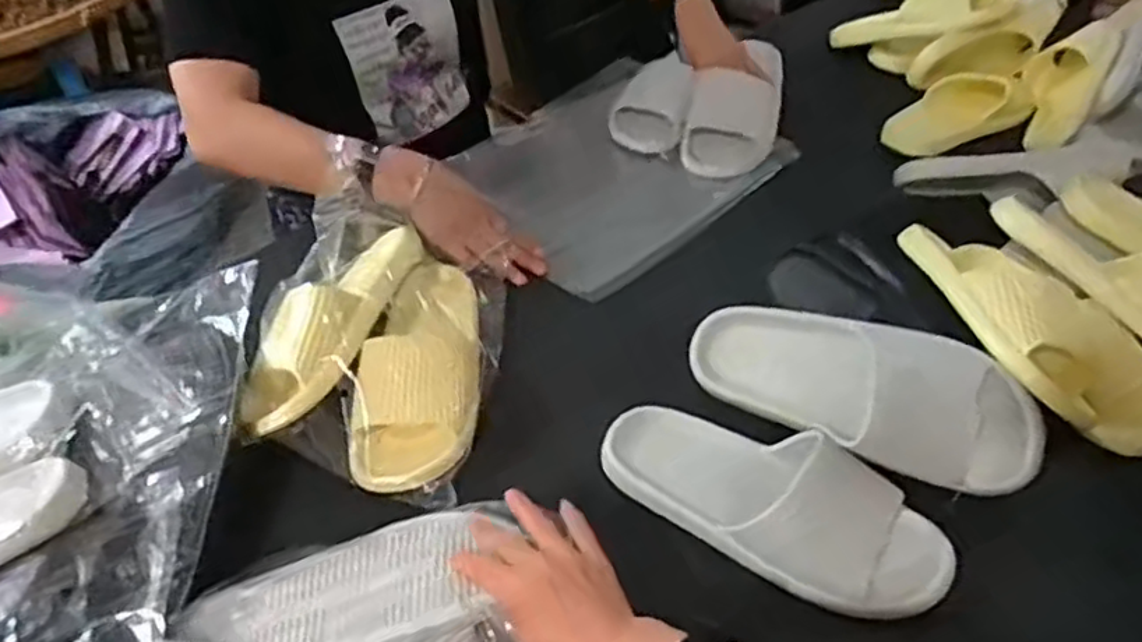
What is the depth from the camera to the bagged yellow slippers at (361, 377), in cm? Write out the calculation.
Opposite edges: (412, 227), (335, 474)
True size across the view ~ 24.1 cm
Size in pixels = sqrt((412 - 335)**2 + (474 - 227)**2) = 259 px
Focal length ~ 810 px
Distance = focal length * true size / size in pixels = 810 * 24.1 / 259 = 75.4 cm
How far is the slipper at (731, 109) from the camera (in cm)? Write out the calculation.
Opposite edges: (745, 40), (724, 178)
True size across the view ~ 18.7 cm
Size in pixels = sqrt((745 - 724)**2 + (178 - 40)**2) = 140 px
Distance = focal length * true size / size in pixels = 810 * 18.7 / 140 = 108.2 cm
